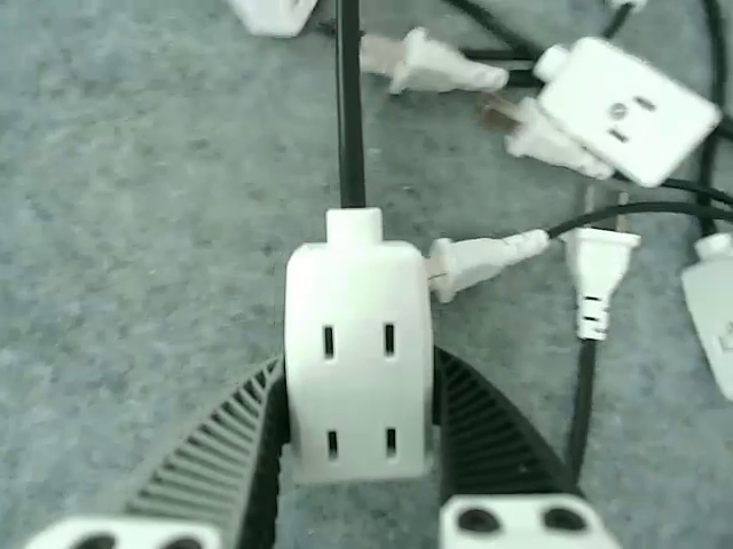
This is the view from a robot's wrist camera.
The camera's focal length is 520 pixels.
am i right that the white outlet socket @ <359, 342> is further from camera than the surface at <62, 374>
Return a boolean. false
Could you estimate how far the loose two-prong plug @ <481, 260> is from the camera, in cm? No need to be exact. approximately 15 centimetres
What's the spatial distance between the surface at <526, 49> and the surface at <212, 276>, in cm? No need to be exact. approximately 12 centimetres
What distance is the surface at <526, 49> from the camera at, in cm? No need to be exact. approximately 16 centimetres
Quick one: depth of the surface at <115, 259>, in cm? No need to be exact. approximately 15 centimetres
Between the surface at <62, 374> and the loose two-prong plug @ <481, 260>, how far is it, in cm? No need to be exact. approximately 12 centimetres
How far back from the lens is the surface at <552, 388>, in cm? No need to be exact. approximately 16 centimetres
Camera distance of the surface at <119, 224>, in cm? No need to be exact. approximately 15 centimetres
